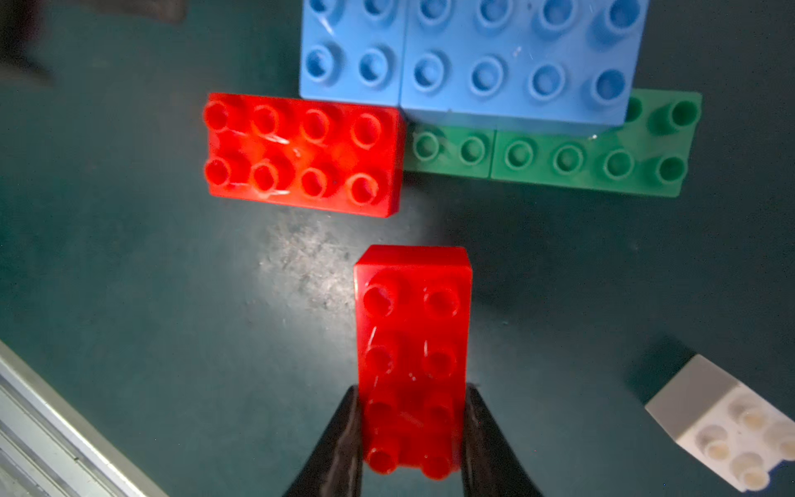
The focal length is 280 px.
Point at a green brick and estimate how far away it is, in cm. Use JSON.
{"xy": [633, 159], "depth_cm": 9.5}
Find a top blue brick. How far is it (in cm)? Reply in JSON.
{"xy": [526, 66], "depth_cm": 8.1}
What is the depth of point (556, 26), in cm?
7.6
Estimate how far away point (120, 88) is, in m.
0.14
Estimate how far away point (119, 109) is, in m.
0.14
